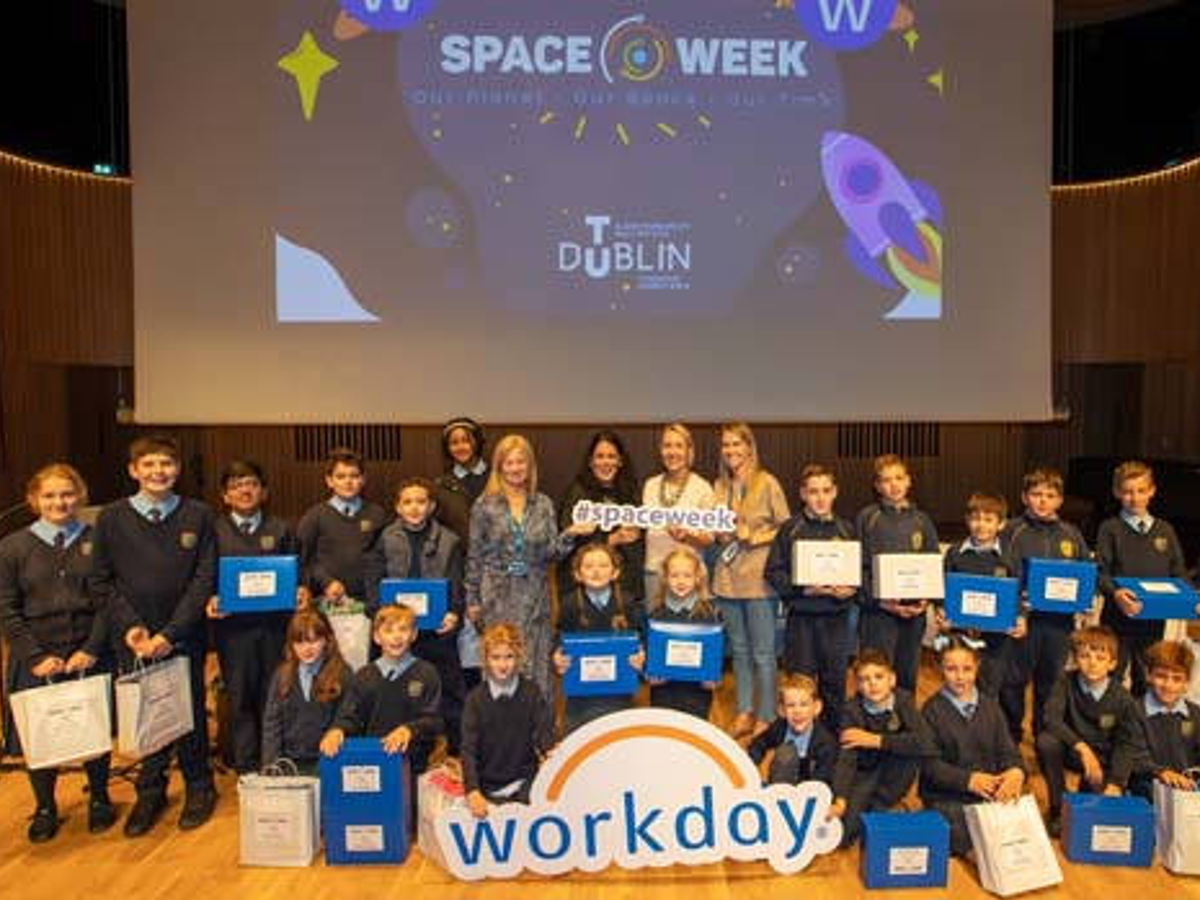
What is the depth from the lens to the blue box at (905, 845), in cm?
301.0
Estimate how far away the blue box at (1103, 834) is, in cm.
315.8
